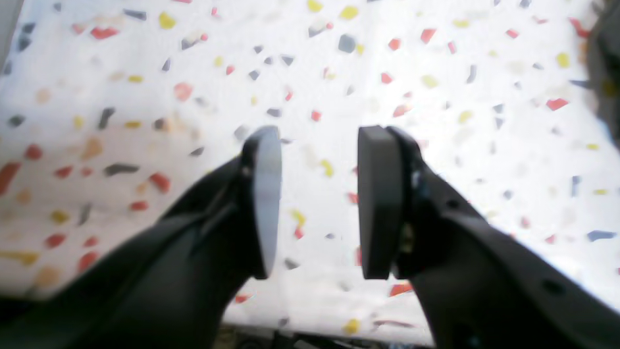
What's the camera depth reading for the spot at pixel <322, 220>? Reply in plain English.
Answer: Close to 0.225m.
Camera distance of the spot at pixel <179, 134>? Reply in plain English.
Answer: I'd estimate 0.232m.
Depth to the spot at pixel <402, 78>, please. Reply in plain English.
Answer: About 0.238m.
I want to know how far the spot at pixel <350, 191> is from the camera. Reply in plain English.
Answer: The spot at pixel <350, 191> sits about 0.227m away.
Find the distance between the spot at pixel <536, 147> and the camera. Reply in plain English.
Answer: That's 0.230m.
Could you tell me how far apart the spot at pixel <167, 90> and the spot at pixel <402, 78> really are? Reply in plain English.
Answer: approx 0.155m
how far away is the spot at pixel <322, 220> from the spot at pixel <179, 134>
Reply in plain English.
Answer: Just about 0.106m.
